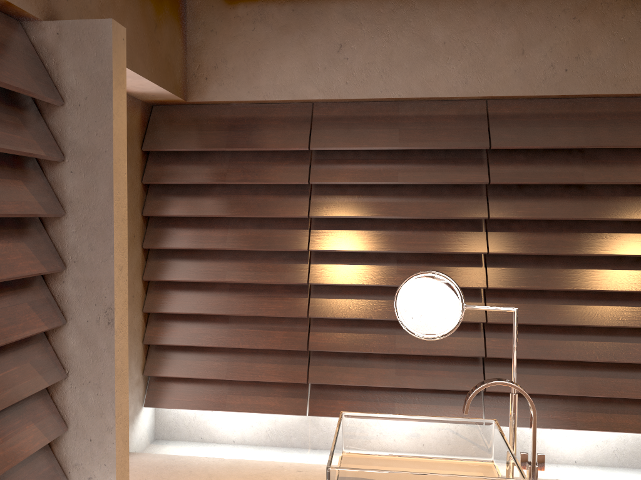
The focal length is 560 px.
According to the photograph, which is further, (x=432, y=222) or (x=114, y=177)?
(x=432, y=222)

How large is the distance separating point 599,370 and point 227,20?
9.36ft

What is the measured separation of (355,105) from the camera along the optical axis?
126 inches

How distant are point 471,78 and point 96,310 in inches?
89.0

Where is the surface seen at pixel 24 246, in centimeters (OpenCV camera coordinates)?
(-95, 2, 177)

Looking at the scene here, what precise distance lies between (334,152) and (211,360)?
4.65ft

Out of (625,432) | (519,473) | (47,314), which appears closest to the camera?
(519,473)

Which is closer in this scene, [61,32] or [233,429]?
[61,32]

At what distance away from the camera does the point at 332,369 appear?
10.4 ft

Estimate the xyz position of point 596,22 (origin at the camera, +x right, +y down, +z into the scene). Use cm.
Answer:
(147, -116, 295)

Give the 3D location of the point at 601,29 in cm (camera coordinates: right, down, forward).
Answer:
(150, -112, 295)

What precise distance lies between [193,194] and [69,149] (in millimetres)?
1351

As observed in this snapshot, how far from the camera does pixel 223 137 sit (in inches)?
126

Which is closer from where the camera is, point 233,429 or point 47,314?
point 47,314

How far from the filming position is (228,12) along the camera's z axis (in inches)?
126

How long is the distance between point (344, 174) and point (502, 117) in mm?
918

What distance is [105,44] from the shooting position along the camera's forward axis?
1.88 metres

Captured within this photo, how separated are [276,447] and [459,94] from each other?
2327mm

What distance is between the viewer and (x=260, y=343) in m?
3.19

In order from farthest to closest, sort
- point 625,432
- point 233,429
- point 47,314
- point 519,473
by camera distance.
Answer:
point 233,429, point 625,432, point 47,314, point 519,473

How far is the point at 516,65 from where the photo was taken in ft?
9.89

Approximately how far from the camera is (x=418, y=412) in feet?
10.2

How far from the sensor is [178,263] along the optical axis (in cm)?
327
